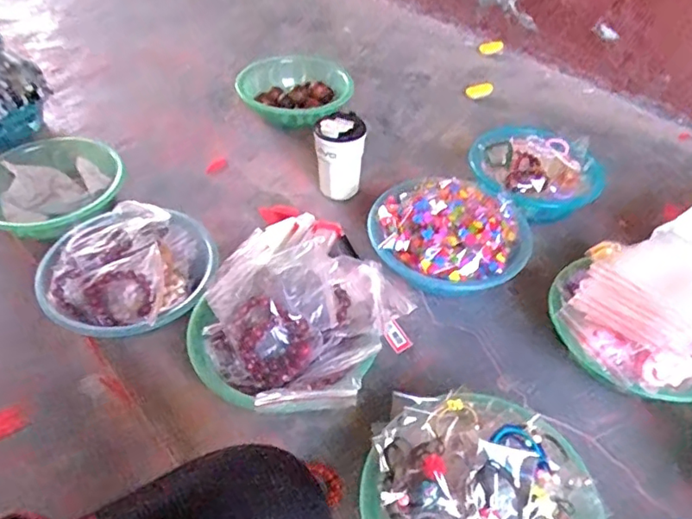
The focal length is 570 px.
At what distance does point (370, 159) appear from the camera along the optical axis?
3.468 ft

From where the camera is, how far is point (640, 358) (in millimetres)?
683

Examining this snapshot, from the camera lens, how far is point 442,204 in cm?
83.6

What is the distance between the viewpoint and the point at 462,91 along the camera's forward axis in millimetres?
1301

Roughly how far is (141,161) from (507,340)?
77.5 centimetres

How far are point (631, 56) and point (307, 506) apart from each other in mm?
1258

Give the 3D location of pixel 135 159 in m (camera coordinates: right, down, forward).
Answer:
(-0.416, -0.198, 1.122)

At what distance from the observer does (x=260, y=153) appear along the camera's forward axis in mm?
1094

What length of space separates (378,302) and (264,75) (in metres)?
0.728

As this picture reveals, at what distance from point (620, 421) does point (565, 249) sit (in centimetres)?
33.0

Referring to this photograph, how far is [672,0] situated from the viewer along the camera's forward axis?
3.860ft

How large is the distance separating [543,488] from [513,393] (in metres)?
0.190

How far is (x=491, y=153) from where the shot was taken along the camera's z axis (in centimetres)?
100.8

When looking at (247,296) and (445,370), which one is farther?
(445,370)

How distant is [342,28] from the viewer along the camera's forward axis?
5.022 ft

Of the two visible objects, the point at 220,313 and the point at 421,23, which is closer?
the point at 220,313

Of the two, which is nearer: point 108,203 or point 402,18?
point 108,203

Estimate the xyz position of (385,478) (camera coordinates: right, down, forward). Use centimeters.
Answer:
(4.0, 22.5, 58.4)

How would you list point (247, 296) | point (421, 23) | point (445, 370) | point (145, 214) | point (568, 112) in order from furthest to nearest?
1. point (421, 23)
2. point (568, 112)
3. point (145, 214)
4. point (445, 370)
5. point (247, 296)

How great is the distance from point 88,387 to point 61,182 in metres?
0.375

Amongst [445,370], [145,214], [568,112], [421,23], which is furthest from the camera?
[421,23]

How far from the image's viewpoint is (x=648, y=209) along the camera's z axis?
3.327 ft

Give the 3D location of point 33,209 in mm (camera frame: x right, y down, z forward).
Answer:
(-576, -91, 1047)
